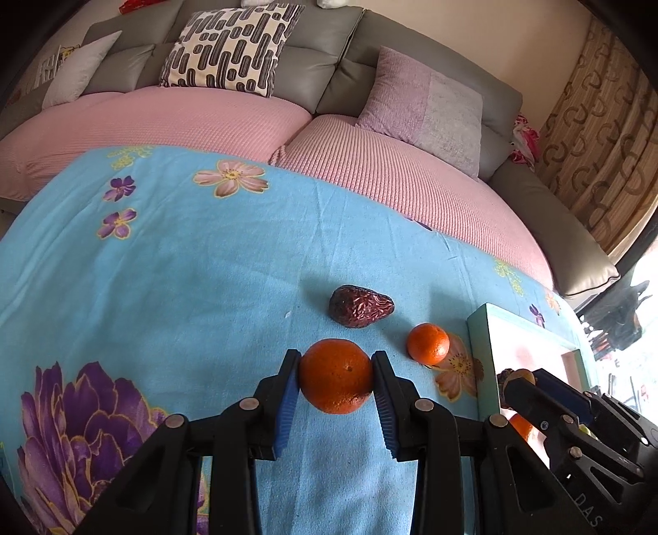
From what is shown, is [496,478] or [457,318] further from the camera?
[457,318]

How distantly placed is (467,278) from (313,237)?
0.670 feet

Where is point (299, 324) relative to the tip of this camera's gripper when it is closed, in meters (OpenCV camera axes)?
(-0.025, -0.010, 0.051)

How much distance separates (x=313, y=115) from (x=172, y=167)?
2.216 feet

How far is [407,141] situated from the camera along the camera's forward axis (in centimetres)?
58.5

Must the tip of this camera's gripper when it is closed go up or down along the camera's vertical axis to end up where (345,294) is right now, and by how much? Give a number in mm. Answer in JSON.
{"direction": "up", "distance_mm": 32}

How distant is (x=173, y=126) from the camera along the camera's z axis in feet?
1.024

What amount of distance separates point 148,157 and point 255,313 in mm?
267

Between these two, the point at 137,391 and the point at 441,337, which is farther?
the point at 441,337

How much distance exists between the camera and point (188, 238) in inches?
7.38

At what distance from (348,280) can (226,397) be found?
0.139 meters

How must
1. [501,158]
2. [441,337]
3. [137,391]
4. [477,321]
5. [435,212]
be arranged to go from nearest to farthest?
1. [137,391]
2. [441,337]
3. [477,321]
4. [435,212]
5. [501,158]

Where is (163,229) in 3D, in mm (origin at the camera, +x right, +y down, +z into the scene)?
(-150, -54, 183)

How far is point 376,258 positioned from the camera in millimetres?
253

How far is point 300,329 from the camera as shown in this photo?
18.0 cm

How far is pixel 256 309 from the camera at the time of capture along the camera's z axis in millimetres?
176

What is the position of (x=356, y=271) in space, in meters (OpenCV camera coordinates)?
(0.022, -0.017, 0.233)

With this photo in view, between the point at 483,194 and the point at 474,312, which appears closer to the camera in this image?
the point at 474,312

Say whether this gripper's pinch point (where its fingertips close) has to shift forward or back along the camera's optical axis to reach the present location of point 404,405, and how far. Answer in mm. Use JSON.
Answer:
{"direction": "back", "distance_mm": 50}

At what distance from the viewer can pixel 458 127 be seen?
56.2 centimetres

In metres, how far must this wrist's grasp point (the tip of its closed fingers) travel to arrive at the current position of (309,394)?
0.029

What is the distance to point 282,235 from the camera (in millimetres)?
227

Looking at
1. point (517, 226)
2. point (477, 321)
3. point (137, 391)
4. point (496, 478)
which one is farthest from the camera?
point (517, 226)

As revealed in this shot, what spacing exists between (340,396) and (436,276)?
0.216m

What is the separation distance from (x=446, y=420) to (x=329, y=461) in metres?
0.094

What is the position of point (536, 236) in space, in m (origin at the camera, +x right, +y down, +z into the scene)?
(0.626, -0.165, 0.580)

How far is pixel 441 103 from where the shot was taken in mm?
540
